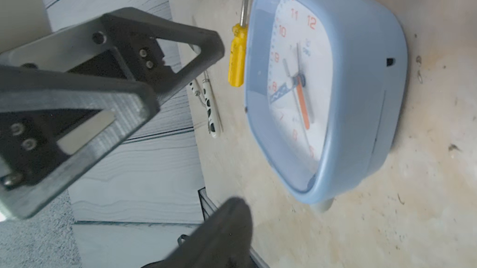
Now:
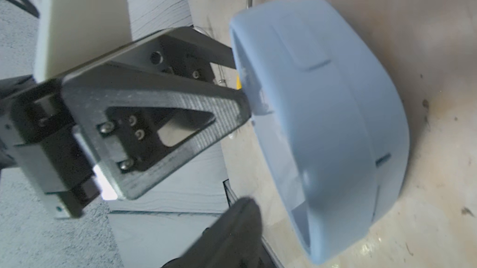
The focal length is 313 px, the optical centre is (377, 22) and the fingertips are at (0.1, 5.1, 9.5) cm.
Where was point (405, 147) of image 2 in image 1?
[401, 95]
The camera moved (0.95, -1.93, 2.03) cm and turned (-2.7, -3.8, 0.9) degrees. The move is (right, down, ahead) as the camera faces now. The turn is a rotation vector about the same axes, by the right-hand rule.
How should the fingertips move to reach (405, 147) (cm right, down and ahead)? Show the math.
Match in image 1: (401, 95)
Lens distortion: small
With the camera's turn undone = (401, 95) rotated by (2.7, 3.8, -0.9) degrees = (423, 80)
Disparity in y = 80 - 147 = -67 px
Pixels from centre = 80 - 22 = 58 px
Depth = (focal length × move down - pixels from centre × move ahead) / disparity = (313 × (-1.93) - 58 × 2.03) / (-67) = (-604.09 - 117.74) / (-67) = -721.83 / (-67) = 10.8 cm
Right of the camera ≈ 1.0 cm
Down from the camera ≈ 4.0 cm
Offset = (right, down, depth) - fingertips = (1.0, 4.0, 10.8) - (0.1, 5.1, 9.5) = (0.9, -1.1, 1.3) cm
Between the fingers? no
